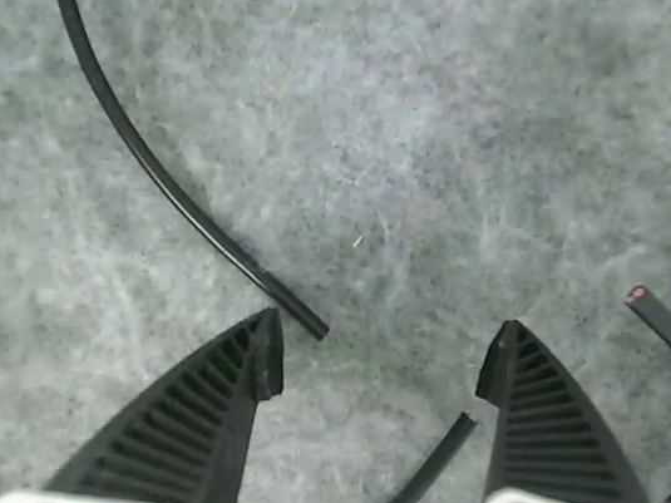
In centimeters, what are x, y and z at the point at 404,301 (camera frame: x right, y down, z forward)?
(1.7, 1.2, 13.7)

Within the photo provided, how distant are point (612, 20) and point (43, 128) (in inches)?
5.41

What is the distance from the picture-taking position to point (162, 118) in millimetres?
132

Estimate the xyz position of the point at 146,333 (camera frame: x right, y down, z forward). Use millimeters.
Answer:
(-45, 19, 134)

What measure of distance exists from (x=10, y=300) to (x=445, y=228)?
0.103 meters

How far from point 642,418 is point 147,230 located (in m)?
0.129

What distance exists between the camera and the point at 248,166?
0.438 feet

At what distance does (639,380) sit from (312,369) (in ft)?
0.264

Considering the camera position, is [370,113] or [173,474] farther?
[370,113]

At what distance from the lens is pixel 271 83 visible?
0.133 meters

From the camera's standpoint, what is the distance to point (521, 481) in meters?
0.083

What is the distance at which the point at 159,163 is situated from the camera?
0.129 m

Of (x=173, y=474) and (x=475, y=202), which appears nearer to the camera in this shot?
(x=173, y=474)

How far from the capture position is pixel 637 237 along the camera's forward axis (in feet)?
0.458

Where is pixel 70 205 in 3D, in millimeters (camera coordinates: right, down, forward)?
(-61, -11, 131)

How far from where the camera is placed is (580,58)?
137mm

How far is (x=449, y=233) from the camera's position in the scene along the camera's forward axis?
0.449ft

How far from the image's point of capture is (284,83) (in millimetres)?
133

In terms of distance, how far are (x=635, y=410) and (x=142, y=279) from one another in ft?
0.407

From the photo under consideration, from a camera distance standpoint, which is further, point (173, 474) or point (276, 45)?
point (276, 45)

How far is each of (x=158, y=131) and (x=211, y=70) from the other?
0.019 meters
